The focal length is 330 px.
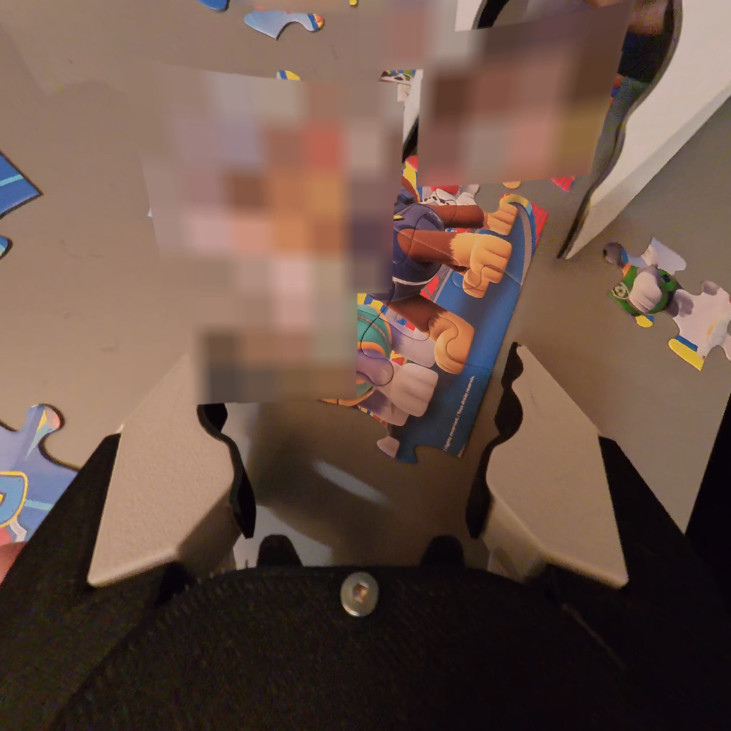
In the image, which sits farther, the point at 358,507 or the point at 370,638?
the point at 358,507

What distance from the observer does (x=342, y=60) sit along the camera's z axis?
17.9 centimetres

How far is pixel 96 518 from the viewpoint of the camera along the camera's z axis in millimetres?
64

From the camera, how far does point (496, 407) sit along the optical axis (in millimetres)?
149

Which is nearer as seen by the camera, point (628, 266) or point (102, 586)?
point (102, 586)

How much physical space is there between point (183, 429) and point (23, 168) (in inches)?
6.63

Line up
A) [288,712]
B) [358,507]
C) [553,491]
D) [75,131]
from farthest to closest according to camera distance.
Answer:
[75,131], [358,507], [553,491], [288,712]

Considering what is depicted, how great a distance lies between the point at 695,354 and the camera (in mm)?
161

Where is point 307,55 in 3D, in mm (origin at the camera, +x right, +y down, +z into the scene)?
(-31, -164, 178)

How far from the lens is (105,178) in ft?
0.510

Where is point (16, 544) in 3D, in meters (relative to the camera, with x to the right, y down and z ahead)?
(-0.133, 0.069, 0.124)

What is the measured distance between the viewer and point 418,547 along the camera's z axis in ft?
0.443

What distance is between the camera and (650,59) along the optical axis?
18.3cm

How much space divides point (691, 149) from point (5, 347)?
13.99 inches

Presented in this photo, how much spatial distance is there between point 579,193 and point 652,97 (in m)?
0.068

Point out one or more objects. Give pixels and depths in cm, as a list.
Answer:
- grey table (81,296): 14.4 cm

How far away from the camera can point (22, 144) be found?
0.155 metres

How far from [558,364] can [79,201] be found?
23.5cm
